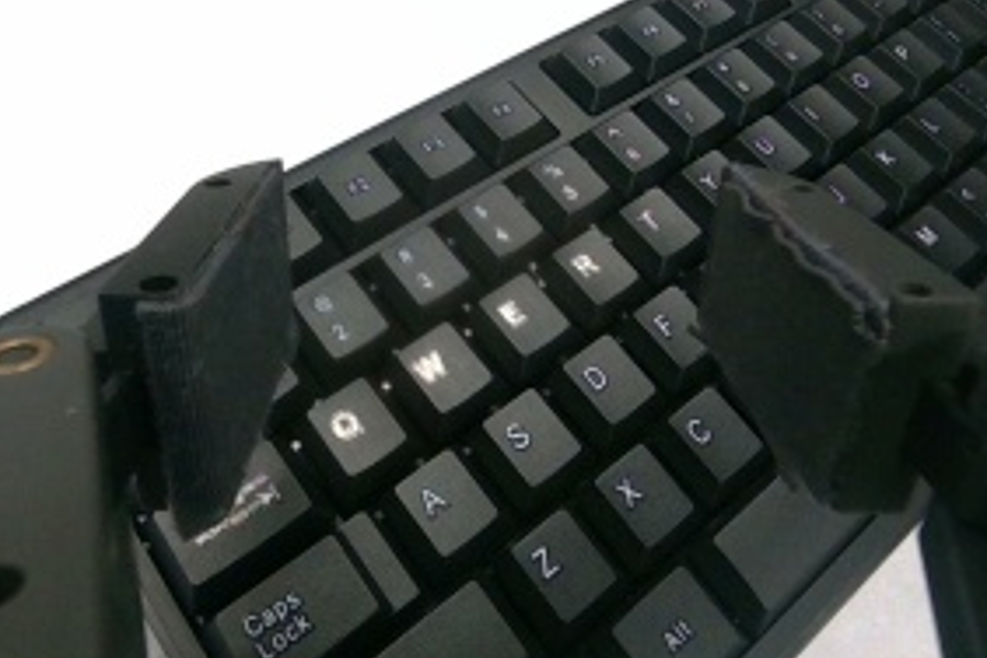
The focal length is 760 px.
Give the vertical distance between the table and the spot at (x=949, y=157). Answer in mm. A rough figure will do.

21

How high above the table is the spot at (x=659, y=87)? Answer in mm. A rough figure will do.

20

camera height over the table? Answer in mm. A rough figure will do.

144

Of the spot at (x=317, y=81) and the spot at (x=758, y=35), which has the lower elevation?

spot at (x=317, y=81)

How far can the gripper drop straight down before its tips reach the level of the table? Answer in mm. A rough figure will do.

54

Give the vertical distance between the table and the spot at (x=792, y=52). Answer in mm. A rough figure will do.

23

